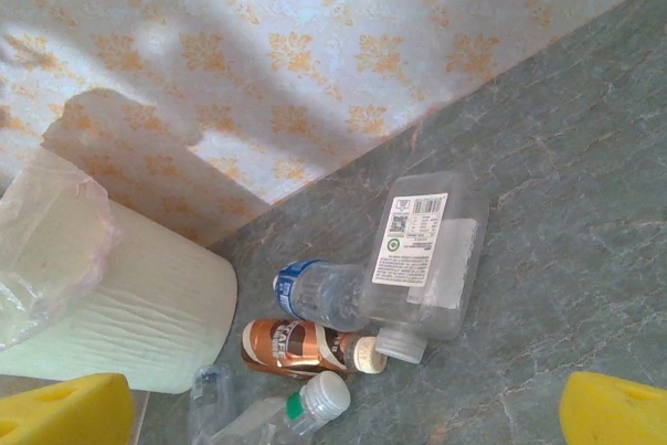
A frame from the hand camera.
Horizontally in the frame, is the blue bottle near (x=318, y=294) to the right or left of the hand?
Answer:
Left
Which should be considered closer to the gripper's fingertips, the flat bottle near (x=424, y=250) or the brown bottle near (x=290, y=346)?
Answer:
The flat bottle
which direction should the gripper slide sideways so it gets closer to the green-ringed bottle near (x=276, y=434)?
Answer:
Left
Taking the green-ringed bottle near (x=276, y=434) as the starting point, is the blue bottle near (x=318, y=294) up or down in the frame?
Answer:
Up
